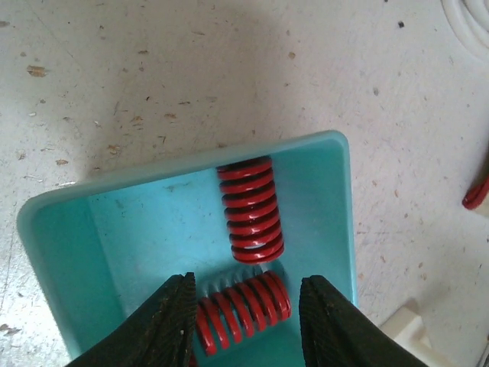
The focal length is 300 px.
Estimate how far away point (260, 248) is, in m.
0.155
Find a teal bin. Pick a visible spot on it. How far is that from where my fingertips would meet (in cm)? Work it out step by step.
Where the fingertips would meet: at (251, 292), depth ~ 9.5 cm
Teal bin: at (105, 238), depth ~ 14.8 cm
Forward = object depth - fingertip depth = 14.8 - 9.5 = 5.3 cm
Right of the fingertips ~ -7.2 cm
Down from the fingertips ~ -0.8 cm
Total distance = sqrt(forward**2 + right**2 + down**2) = sqrt(5.3**2 + (-7.2)**2 + (-0.8)**2) = 9.0 cm
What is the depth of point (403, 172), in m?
0.231
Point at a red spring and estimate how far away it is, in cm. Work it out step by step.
Location: (247, 186)
Edges: (225, 216), (277, 207)
Size in pixels = sqrt((277 - 225)**2 + (216 - 207)**2) = 53 px
Actual size ~ 2.7 cm
Distance = focal length * actual size / size in pixels = 300 * 2.7 / 53 = 15.3 cm
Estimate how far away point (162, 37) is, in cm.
14.5
